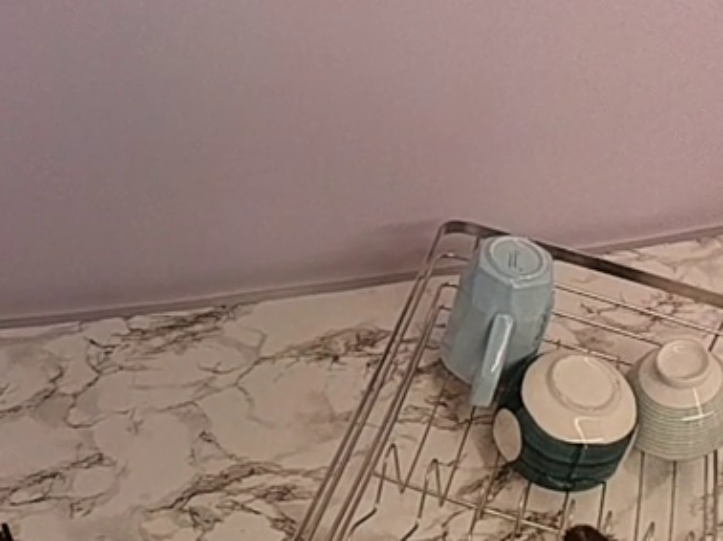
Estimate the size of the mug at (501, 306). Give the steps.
True span ≈ 13.0 cm
Endpoints: (471, 400), (524, 239)
Span in pixels = √((524 - 471)² + (400 - 239)²) = 169 px
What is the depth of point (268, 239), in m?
0.62
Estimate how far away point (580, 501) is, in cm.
44.3
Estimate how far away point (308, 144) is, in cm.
56.2
